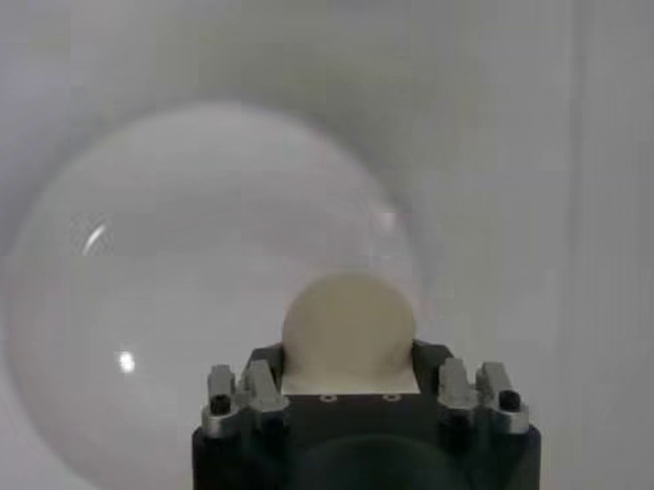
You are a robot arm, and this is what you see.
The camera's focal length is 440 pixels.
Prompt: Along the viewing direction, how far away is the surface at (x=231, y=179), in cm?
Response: 34.4cm.

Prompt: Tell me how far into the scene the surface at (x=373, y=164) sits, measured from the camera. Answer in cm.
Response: 38.9cm.

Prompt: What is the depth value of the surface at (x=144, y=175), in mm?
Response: 320mm.

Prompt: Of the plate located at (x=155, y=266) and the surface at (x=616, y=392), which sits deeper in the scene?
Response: The surface at (x=616, y=392).

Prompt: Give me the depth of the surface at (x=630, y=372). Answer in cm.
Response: 47.5cm.

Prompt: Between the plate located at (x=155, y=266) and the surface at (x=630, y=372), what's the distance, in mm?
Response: 502mm.

